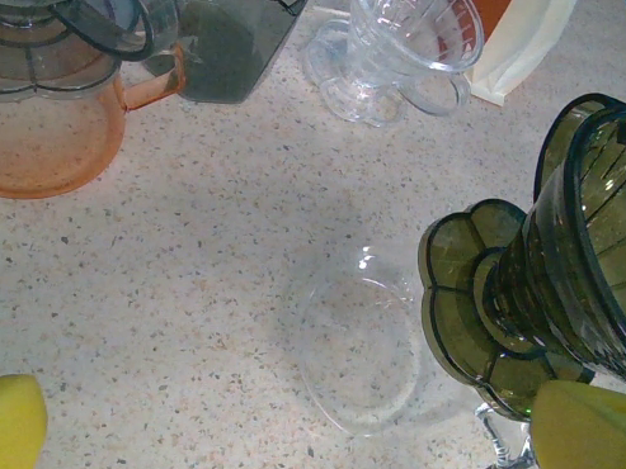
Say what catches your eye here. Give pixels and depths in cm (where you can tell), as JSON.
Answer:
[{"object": "orange server", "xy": [13, 137], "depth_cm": 25.6}, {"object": "clear dripper", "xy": [406, 23]}, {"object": "grey container", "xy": [235, 10], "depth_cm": 25.3}]

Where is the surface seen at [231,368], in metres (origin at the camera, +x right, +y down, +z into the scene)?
(-0.045, 0.073, 0.270)

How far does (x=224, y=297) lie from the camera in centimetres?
28.2

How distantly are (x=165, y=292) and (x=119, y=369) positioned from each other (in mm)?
47

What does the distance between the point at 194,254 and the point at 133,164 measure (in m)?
0.065

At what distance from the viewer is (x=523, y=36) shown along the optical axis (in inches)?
16.87

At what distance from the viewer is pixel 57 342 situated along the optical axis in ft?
0.766

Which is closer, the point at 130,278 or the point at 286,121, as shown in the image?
the point at 130,278

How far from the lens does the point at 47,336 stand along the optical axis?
0.762 feet

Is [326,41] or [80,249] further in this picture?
[326,41]

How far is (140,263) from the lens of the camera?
0.266 metres

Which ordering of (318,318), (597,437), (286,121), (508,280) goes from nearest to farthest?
(597,437)
(508,280)
(318,318)
(286,121)

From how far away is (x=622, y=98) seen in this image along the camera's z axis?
595mm

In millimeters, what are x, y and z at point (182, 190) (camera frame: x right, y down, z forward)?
(-79, -26, 293)

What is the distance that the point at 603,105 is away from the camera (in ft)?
0.641

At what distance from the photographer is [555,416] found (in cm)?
8.9

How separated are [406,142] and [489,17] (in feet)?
0.485
